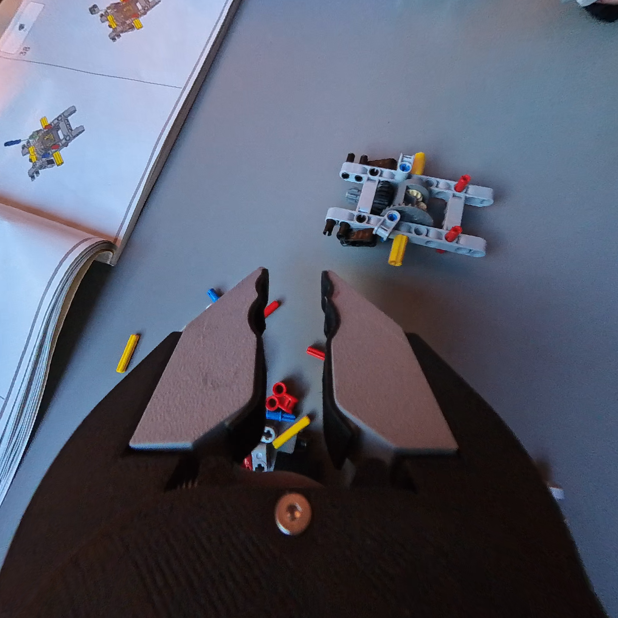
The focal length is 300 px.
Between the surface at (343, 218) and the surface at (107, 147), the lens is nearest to the surface at (343, 218).
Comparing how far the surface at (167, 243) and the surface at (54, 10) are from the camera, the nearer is the surface at (167, 243).
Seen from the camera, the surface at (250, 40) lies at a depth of 9.0 inches.
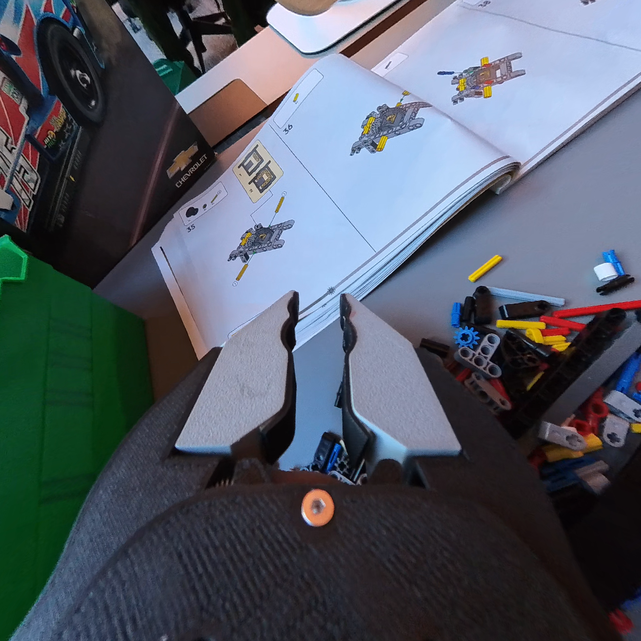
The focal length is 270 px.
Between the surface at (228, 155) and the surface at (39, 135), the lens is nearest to the surface at (39, 135).
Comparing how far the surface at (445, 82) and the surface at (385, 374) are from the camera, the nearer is the surface at (385, 374).
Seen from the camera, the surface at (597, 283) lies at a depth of 6.0 inches.
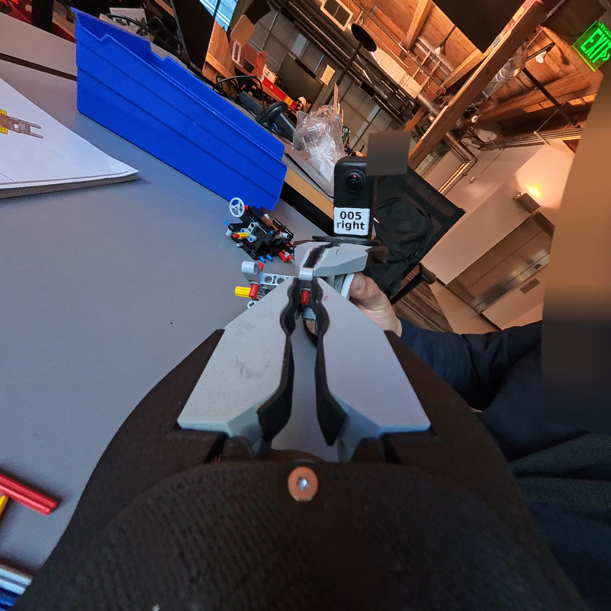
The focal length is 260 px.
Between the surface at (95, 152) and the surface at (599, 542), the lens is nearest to the surface at (599, 542).
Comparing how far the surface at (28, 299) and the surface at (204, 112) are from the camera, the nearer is the surface at (28, 299).
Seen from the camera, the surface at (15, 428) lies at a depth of 4.5 inches.
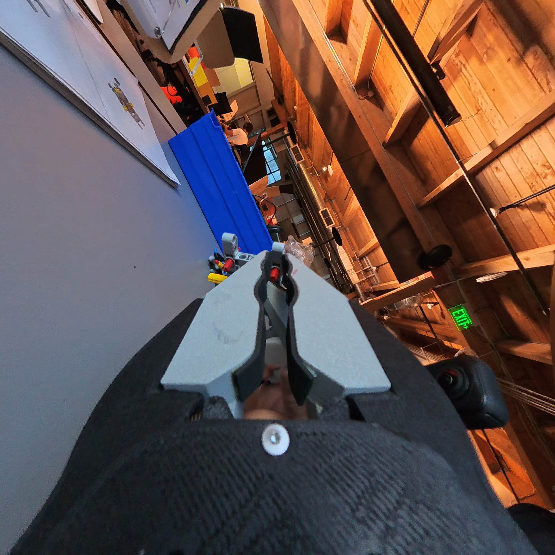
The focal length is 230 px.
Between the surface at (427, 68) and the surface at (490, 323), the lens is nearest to the surface at (427, 68).
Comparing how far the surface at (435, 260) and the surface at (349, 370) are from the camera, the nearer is the surface at (349, 370).
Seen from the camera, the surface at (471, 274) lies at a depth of 133.1 inches.
